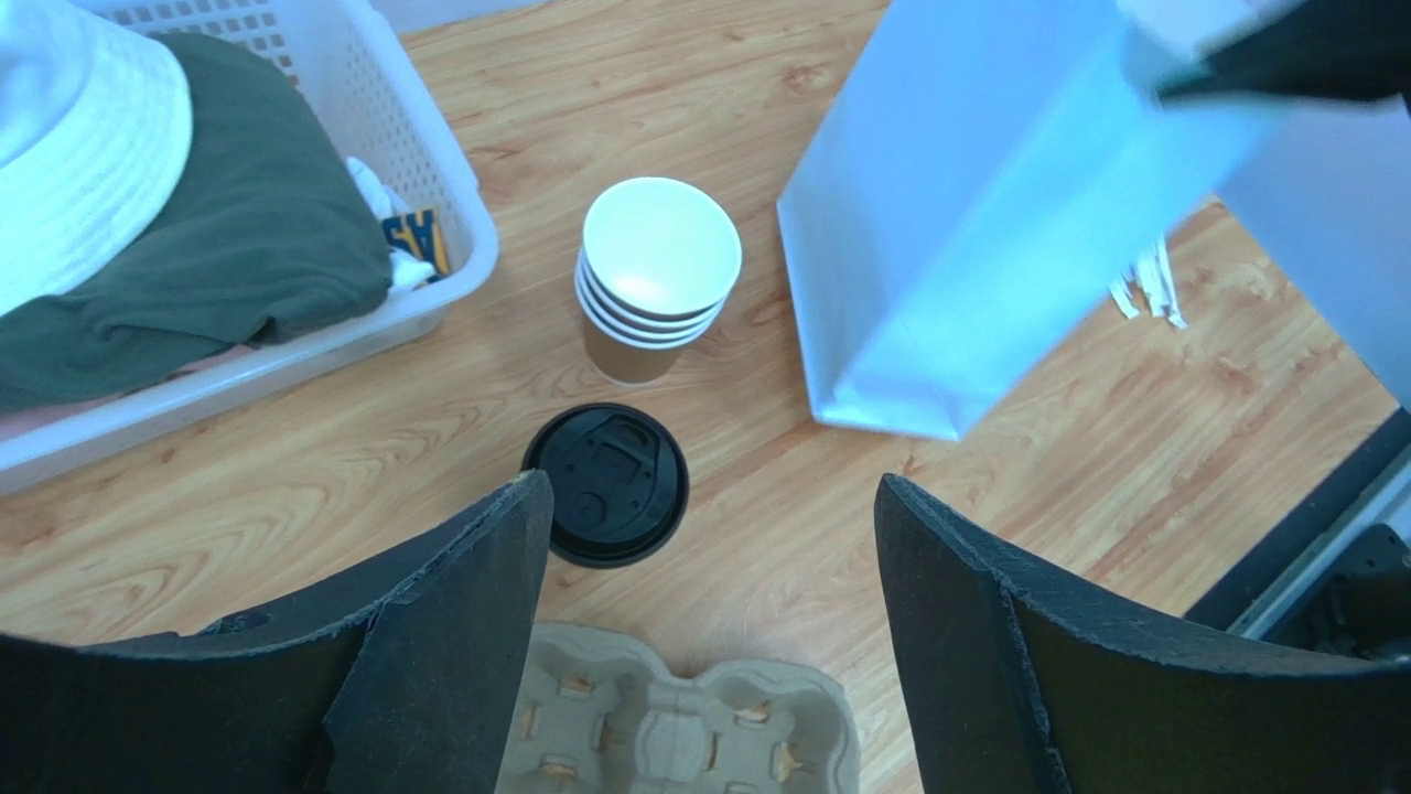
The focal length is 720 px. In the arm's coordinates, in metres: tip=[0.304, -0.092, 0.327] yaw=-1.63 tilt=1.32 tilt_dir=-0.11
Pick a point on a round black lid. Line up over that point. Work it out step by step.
Round black lid: pixel (604, 450)
Spot straight below the gripper: (608, 644)
Offset right in the picture ≈ -0.013 m
Offset up in the picture ≈ 0.089 m
Picture right, in the arm's axes = (cos(yaw), sin(yaw)) = (cos(-1.63), sin(-1.63)) = (-0.059, -0.998)
Picture up, in the arm's axes = (-sin(yaw), cos(yaw)) = (0.998, -0.059)
Move = offset right · picture right + offset up · picture up = -0.013 · (-0.059, -0.998) + 0.089 · (0.998, -0.059) = (0.090, 0.008) m
Target = tip + move = (0.304, -0.092) + (0.090, 0.008) = (0.394, -0.084) m
Distance to move = √(0.090² + 0.008²) = 0.090 m
Lined up before moving (within 0.02 m)? 0.090 ≥ 0.02, so no
